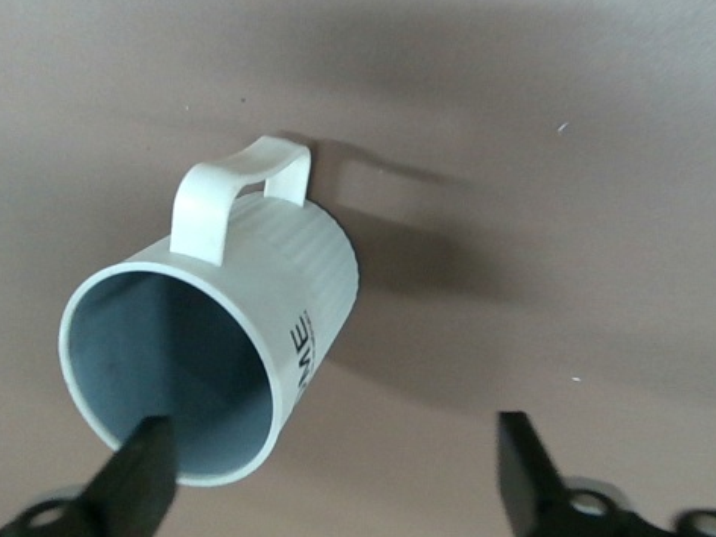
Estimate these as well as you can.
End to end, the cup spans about 11.9 cm.
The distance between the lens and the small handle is 22.6 cm.
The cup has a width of 6.9 cm.
